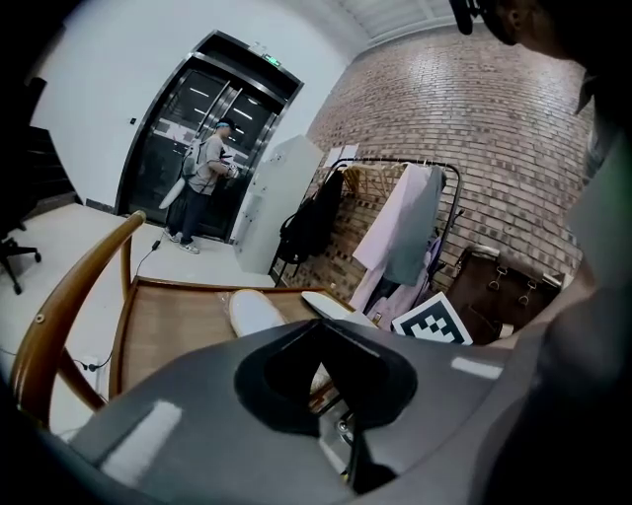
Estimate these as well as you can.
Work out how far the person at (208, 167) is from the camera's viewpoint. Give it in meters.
1.27 m

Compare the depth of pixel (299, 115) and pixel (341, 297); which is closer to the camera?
pixel (341, 297)

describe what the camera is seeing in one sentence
A fisheye view over a dark gripper shows a wooden tray-like surface with white slipper-like items, a clothes rack and brown case by a brick wall, someone standing near dark glass doors, and part of another person at the top right.

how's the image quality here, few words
Well lit but a bit soft, with fisheye distortion and dark corners

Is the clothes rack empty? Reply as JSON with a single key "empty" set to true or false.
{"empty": false}

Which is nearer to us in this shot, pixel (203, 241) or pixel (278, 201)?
pixel (278, 201)

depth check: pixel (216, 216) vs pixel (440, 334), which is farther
pixel (216, 216)

